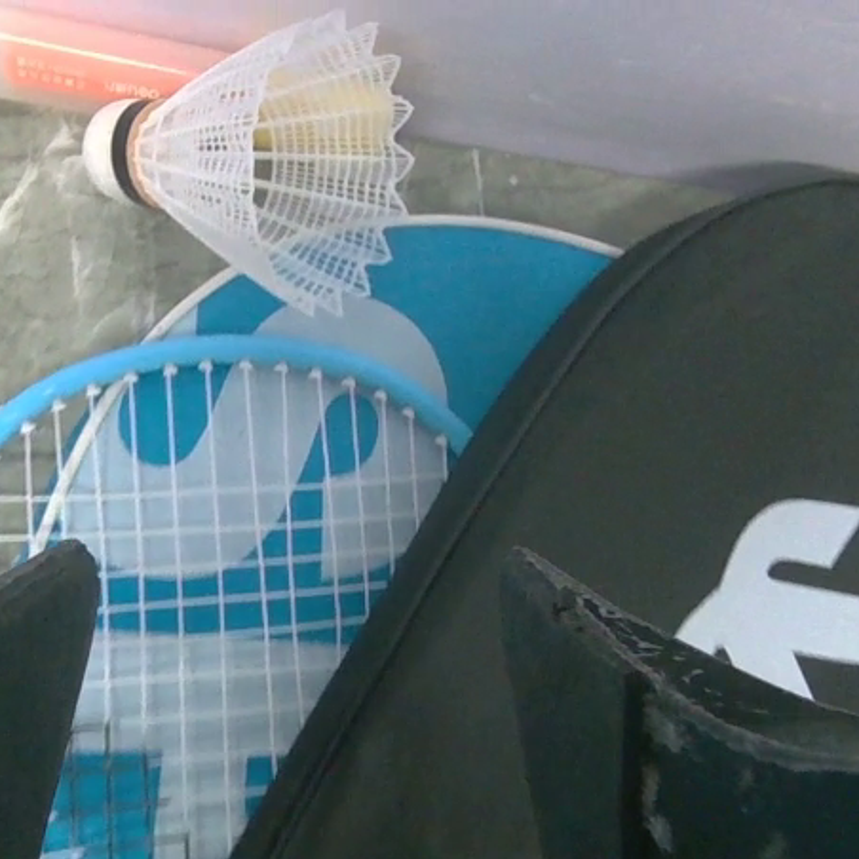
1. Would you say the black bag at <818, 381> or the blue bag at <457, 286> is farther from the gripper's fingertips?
the black bag
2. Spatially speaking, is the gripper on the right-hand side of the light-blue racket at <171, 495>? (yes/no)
yes
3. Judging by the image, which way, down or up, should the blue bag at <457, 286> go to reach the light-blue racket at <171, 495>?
down
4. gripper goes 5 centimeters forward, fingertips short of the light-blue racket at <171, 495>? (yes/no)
no
